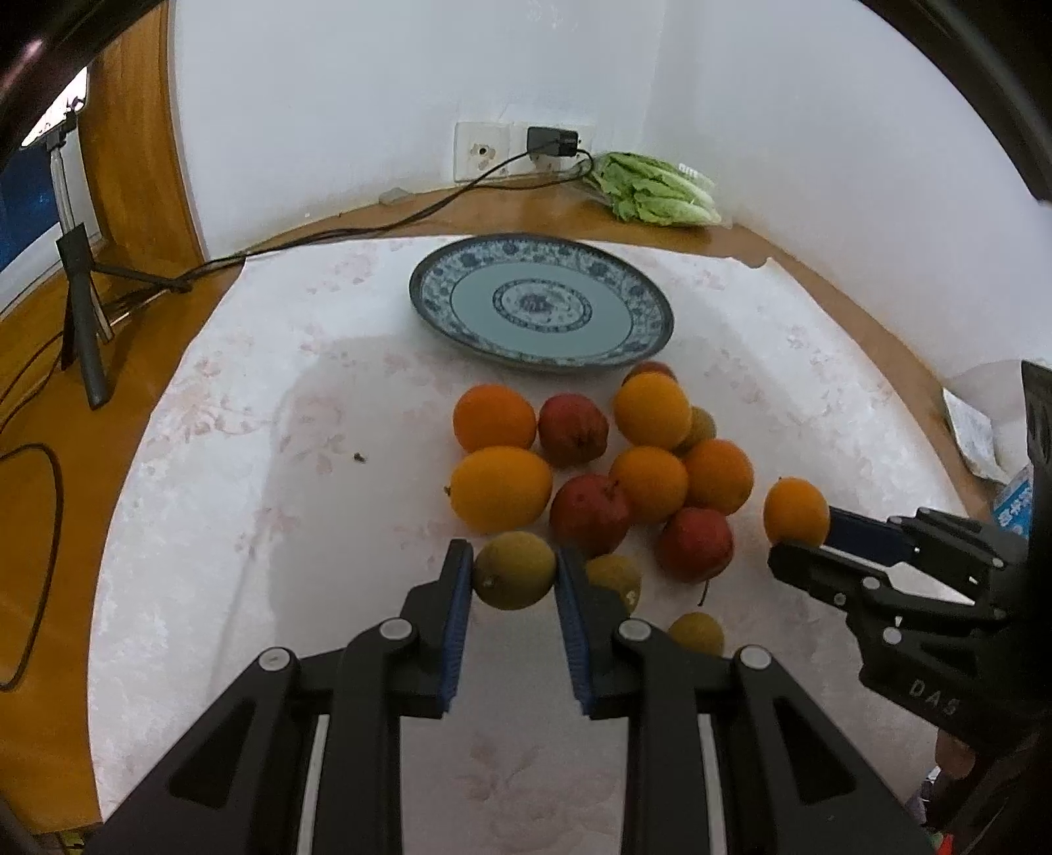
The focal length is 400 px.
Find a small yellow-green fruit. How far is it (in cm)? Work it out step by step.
Location: (513, 574)
Endpoints: (514, 531), (514, 609)
Apparent size = 609 - 531 = 78 px
Actual size: about 2.3 cm
Depth = focal length * actual size / apparent size = 400 * 2.3 / 78 = 11.8 cm
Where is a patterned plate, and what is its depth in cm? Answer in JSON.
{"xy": [531, 301], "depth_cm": 25.9}
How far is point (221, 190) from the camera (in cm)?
26.7
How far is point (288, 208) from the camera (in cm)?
33.9
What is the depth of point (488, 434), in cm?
15.8
